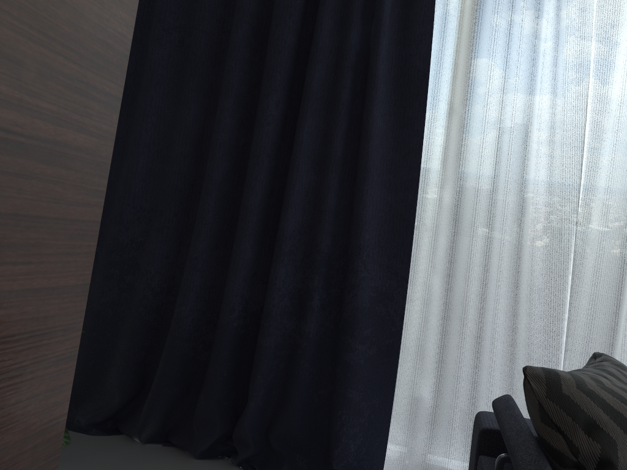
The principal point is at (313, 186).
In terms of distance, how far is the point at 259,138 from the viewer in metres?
2.24

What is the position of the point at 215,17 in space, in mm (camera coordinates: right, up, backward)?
(-438, 755, -2411)

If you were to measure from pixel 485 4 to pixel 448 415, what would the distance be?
1.63m

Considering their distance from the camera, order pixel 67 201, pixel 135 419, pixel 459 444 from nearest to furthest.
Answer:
pixel 67 201
pixel 459 444
pixel 135 419

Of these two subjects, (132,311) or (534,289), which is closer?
(534,289)

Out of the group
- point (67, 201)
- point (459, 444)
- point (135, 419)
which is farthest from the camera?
point (135, 419)

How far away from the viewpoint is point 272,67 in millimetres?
2267

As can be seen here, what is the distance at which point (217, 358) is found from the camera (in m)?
2.17

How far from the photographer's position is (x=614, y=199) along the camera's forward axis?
2.05m

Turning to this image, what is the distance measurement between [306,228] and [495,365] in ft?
2.96

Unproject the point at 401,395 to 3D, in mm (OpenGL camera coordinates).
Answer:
(351, -826, -2144)

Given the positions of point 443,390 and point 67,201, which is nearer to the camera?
point 67,201

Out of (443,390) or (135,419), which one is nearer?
(443,390)

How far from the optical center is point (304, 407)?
214cm

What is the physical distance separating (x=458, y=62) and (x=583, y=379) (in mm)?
1481

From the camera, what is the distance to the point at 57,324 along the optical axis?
3.28 ft

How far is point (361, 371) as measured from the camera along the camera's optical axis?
82.2 inches

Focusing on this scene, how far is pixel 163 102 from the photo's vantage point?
2418 mm

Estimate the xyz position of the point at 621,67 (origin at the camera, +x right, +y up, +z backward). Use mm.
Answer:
(1201, 465, -2111)

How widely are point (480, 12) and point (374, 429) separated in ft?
5.57

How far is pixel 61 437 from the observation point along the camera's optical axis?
3.44 ft

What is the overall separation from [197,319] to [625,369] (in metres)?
1.58

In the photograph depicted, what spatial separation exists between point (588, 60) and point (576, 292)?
895 millimetres
